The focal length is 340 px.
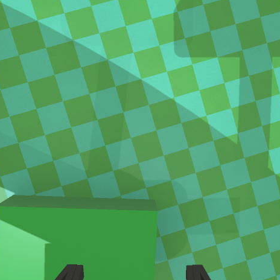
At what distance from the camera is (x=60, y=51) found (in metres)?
0.177

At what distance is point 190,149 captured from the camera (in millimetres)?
181

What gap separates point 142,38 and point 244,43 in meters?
0.054

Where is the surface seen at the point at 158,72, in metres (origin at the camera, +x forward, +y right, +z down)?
(0.179, 0.010, -0.036)

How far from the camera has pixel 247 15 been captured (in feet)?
0.583

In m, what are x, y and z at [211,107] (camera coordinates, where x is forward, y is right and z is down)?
(0.180, 0.038, -0.017)

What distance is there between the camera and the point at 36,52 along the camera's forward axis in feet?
0.581

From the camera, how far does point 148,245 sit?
0.527ft

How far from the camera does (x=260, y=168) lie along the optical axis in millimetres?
183

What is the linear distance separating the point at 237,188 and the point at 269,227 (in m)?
0.029

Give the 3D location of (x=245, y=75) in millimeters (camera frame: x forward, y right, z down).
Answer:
(180, 56, -34)

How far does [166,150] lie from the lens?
0.595ft

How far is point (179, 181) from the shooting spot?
0.182m

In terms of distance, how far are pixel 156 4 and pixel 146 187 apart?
0.313 feet

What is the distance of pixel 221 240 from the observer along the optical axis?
0.606ft
